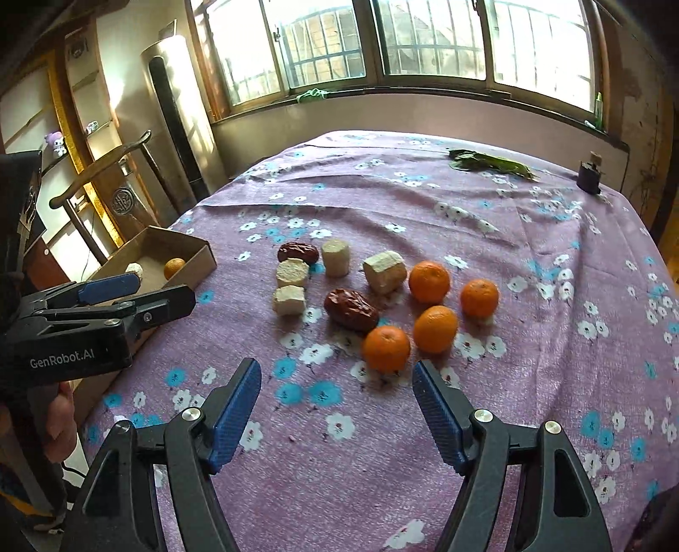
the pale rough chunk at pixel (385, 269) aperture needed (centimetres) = 3.6
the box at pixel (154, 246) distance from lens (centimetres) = 37.1
